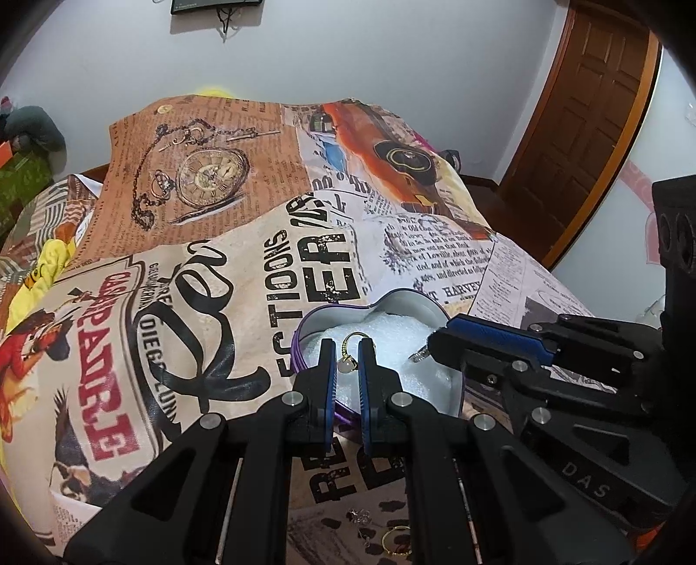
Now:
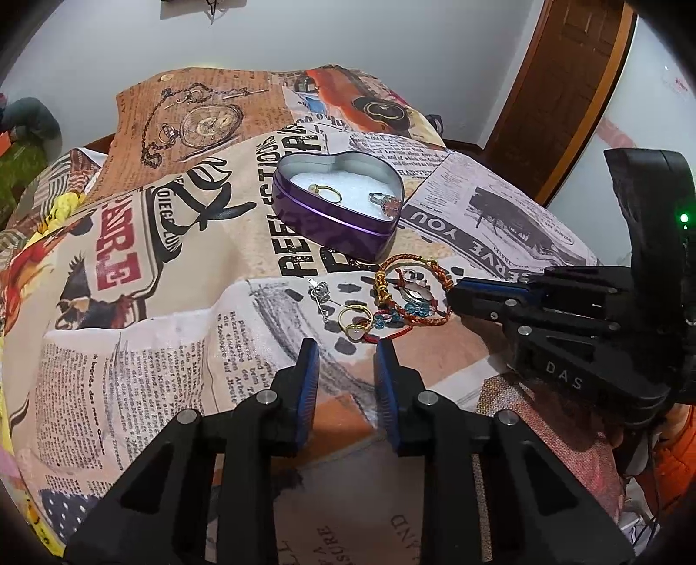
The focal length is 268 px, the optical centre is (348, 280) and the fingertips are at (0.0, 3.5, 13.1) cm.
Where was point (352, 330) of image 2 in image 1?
[395, 552]
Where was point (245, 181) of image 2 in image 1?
[252, 327]
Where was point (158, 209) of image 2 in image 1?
[143, 349]
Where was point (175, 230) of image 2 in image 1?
[169, 382]
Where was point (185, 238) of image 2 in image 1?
[184, 404]
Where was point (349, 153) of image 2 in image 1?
[391, 295]
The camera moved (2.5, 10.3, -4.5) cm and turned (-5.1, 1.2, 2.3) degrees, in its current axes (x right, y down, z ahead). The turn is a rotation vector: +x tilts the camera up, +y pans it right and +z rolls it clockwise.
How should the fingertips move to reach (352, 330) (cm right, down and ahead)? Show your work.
In image 1: (395, 552)
Lens distortion: too large to triangulate
Estimated depth: about 13.7 cm
Right of the camera = (x - centre x) * depth / focal length = (352 - 348) * 13.7 / 268 = 0.2 cm
Down from the camera = (y - centre y) * depth / focal length = (330 - 280) * 13.7 / 268 = 2.6 cm
Offset = (right, down, depth) - fingertips = (0.2, 2.6, 13.7) - (0.0, 3.5, 13.1) = (0.2, -0.9, 0.6) cm
Between the fingers? maybe
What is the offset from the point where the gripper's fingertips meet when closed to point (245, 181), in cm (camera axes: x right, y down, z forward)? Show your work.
In image 1: (252, 327)
Lens distortion: too large to triangulate
Estimated depth: about 20.8 cm
Right of the camera: about -8.9 cm
Down from the camera: about -8.5 cm
Offset = (right, down, depth) - fingertips = (-8.9, -8.5, 20.8) - (0.0, 3.5, 13.1) = (-8.9, -12.0, 7.7) cm
Between the fingers? no
